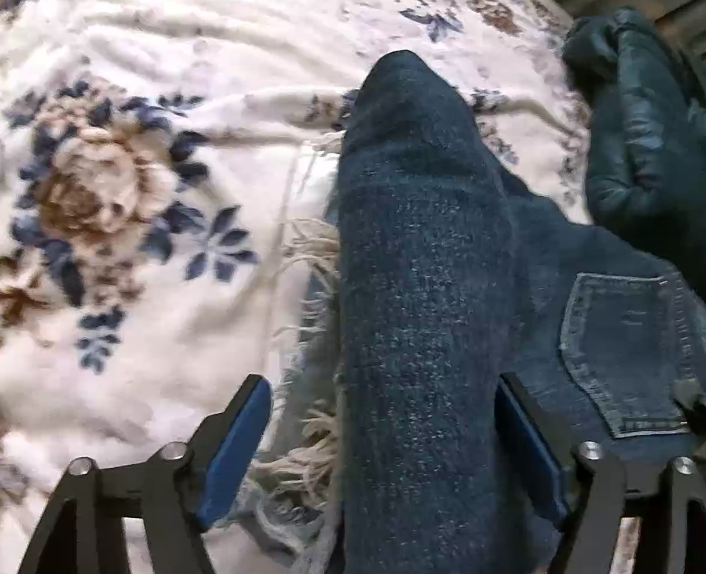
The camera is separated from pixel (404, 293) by 10.3cm.
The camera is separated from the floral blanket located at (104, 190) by 18.9cm.
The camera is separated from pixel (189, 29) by 23.4cm.
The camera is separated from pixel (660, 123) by 35.9cm.
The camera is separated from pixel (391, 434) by 8.8cm.
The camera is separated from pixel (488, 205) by 11.7cm.
